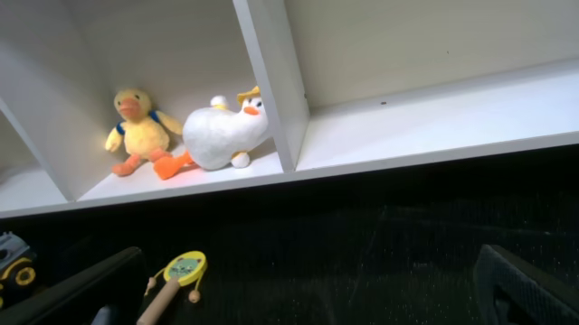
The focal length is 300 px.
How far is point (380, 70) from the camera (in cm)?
44.3
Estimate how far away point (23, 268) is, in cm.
40.6
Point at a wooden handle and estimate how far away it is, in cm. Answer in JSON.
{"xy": [160, 301], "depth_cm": 30.2}
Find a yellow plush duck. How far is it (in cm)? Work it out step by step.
Pixel: (137, 126)
Edge pixels: (112, 129), (169, 140)
Size in pixels = sqrt((169 - 112)^2 + (140 - 129)^2) = 58 px
Real size: about 8.9 cm
Distance from the camera = focal length * real size / size in pixels = 300 * 8.9 / 58 = 46.0 cm
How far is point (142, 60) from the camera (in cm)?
45.6
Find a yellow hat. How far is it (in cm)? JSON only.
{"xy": [248, 95], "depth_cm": 35.3}
